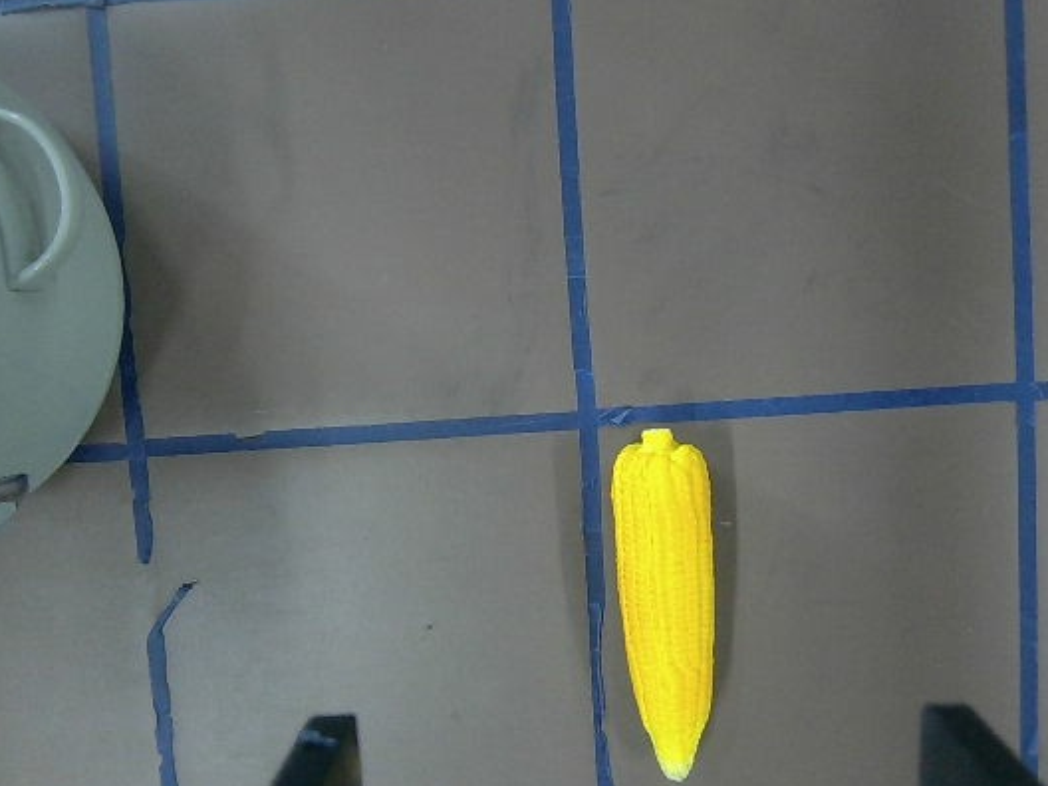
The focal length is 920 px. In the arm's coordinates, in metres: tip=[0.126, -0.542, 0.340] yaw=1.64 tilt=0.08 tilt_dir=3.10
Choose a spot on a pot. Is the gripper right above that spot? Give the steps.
Pot: pixel (26, 298)
Where the gripper would land: (588, 492)
Error right in the image ≈ -0.234 m
Error up in the image ≈ 0.100 m
Image right, in the arm's axes = (cos(yaw), sin(yaw)) = (cos(1.64), sin(1.64)) = (-0.069, 0.998)
Image up, in the arm's axes = (-sin(yaw), cos(yaw)) = (-0.998, -0.069)
Move = error right × image right + error up × image up = -0.234 × (-0.069, 0.998) + 0.100 × (-0.998, -0.069) = (-0.084, -0.240) m
Goal = tip + move = (0.126, -0.542) + (-0.084, -0.240) = (0.042, -0.782) m
Distance to move = √((-0.084)² + (-0.240)²) = 0.254 m
Lined up (within 0.02 m)? 0.254 ≥ 0.02, so no
